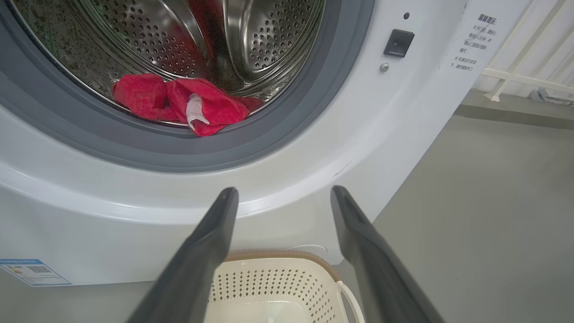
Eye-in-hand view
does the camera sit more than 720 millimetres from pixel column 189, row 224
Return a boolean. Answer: false
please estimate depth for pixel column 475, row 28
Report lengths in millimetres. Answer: 197
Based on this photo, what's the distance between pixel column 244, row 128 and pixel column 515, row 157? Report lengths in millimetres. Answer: 1349
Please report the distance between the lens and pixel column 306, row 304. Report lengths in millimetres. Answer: 465
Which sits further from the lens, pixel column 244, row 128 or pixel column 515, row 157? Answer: pixel column 515, row 157
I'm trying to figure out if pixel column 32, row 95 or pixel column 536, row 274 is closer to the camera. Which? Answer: pixel column 32, row 95
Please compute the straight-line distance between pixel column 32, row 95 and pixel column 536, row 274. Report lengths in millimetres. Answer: 1071
